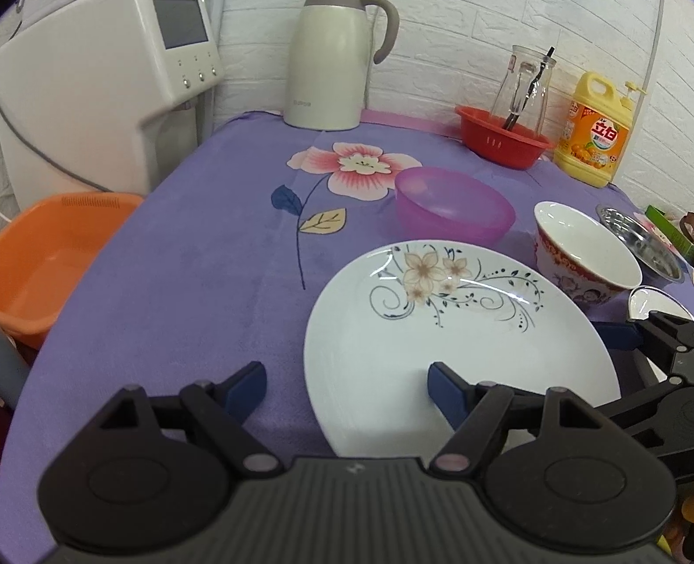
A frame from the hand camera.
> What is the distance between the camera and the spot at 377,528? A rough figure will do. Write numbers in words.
four centimetres
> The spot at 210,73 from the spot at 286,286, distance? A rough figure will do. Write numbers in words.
forty-seven centimetres
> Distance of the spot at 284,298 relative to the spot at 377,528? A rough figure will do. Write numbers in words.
seventeen centimetres
